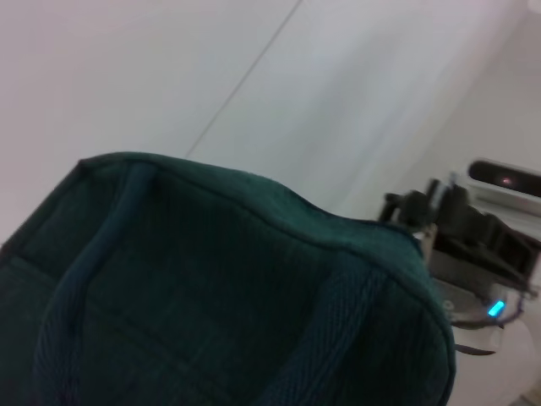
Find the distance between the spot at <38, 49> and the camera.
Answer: I'd estimate 43.4 centimeters.
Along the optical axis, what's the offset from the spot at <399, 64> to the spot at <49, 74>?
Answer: That's about -59.4 centimeters.
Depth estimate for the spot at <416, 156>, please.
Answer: 158.5 centimeters, roughly.
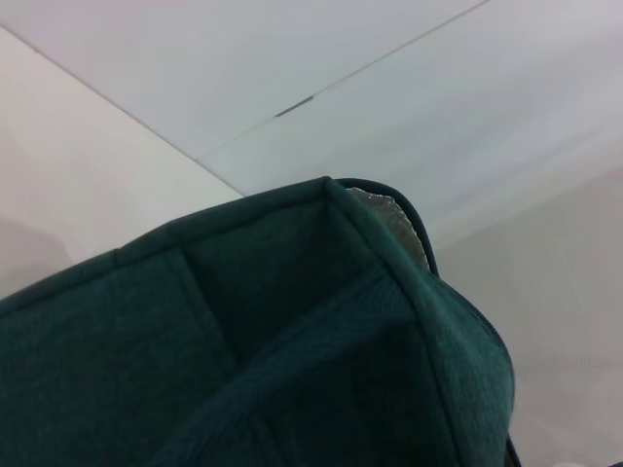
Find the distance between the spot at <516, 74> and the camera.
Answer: I'd estimate 73.9 centimeters.
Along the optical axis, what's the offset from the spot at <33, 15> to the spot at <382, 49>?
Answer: That's about 18.8 centimeters.
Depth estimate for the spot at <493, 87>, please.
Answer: 74.8 centimeters, roughly.
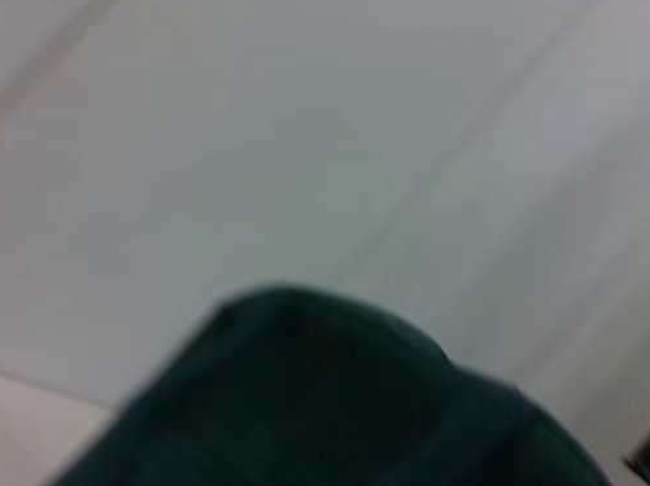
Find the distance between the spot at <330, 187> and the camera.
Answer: I'd estimate 64.3 centimeters.
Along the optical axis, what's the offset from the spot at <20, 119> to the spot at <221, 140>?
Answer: That's about 10.1 centimeters.
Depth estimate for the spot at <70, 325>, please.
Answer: 54.8 centimeters, roughly.
